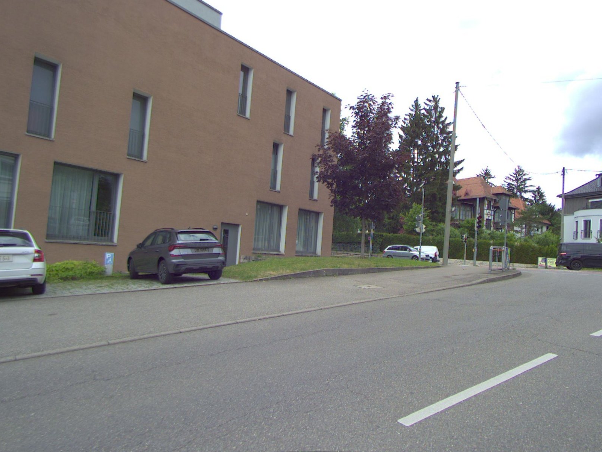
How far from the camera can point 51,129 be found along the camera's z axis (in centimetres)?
1297

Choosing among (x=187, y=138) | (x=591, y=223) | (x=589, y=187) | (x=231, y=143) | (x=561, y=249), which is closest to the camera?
(x=187, y=138)

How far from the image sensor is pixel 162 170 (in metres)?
15.8

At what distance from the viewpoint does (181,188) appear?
53.7ft

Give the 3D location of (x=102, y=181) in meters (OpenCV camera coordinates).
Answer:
(-9.40, -2.01, 18.14)

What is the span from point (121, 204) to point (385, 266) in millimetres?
10474

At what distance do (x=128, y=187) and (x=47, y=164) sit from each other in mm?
2658

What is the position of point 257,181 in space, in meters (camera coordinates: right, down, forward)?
(-2.24, -2.19, 19.34)

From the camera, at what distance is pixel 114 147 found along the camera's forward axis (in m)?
14.4

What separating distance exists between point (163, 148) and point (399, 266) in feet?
35.5

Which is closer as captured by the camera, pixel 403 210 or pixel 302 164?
pixel 302 164

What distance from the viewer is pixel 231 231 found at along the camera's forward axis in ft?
60.5

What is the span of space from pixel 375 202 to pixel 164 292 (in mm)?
11886

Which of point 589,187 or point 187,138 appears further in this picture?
point 589,187

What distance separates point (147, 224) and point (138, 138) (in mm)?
3402

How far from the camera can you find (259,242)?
67.2ft

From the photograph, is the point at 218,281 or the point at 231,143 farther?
the point at 231,143

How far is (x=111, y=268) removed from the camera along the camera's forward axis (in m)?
14.4

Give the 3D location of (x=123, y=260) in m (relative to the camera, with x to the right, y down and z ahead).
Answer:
(-6.85, 1.26, 14.68)

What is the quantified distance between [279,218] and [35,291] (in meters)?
13.5

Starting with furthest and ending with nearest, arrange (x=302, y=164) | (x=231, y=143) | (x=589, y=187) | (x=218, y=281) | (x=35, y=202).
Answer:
1. (x=589, y=187)
2. (x=302, y=164)
3. (x=231, y=143)
4. (x=35, y=202)
5. (x=218, y=281)

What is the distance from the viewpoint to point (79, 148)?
1356 cm

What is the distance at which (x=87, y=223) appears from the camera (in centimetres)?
1411
